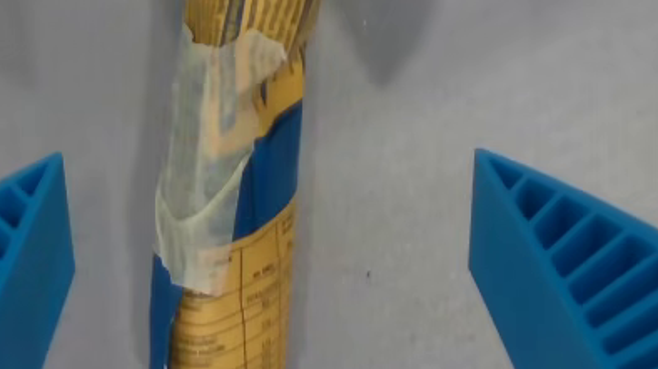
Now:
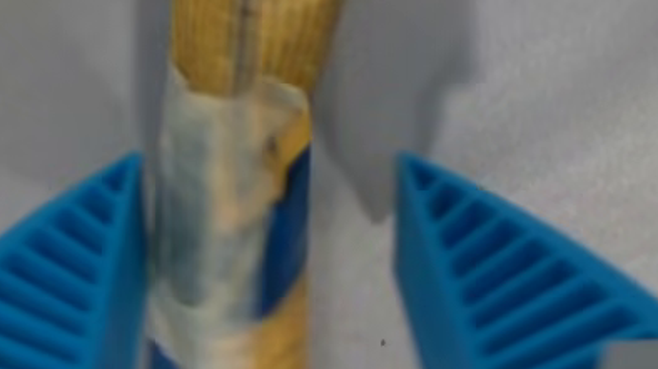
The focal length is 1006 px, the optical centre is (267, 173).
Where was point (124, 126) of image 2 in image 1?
[143, 78]
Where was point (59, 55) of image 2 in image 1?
[91, 16]
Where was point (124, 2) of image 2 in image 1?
out of view
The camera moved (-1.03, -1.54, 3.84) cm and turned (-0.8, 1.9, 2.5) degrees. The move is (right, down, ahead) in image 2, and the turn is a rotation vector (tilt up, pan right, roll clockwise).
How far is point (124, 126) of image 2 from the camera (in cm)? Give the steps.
In image 1: (143, 78)
Lens distortion: small
With the camera's turn undone = (143, 78) rotated by (0.8, -1.9, -2.5) degrees = (104, 70)
Shift in y = 70 - 126 = -56 px
Pixels from centre = 70 - 173 = -103 px
Depth = (focal length · move down - pixels from centre · move ahead) / shift = (1006 · (-1.54) - (-103) · 3.84) / (-56) = (-1549.24 - (-395.52)) / (-56) = -1153.72 / (-56) = 20.6 cm
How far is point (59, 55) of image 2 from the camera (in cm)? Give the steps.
In image 1: (91, 16)
Lens distortion: small
With the camera's turn undone = (91, 16) rotated by (0.8, -1.9, -2.5) degrees = (49, 9)
Shift in y = 9 - 55 = -46 px
Pixels from centre = 9 - 173 = -164 px
Depth = (focal length · move down - pixels from centre · move ahead) / shift = (1006 · (-1.54) - (-164) · 3.84) / (-46) = (-1549.24 - (-629.76)) / (-46) = -919.48 / (-46) = 20.0 cm
